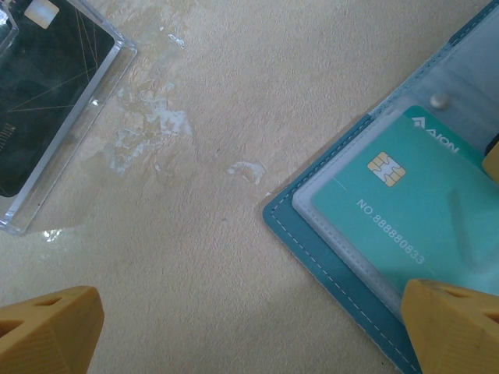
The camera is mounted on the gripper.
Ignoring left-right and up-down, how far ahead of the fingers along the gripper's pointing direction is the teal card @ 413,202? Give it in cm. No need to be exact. 2 cm or so.
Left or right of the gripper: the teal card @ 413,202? Confirmed: right.
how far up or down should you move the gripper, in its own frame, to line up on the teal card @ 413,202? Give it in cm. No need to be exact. It's 2 cm up.
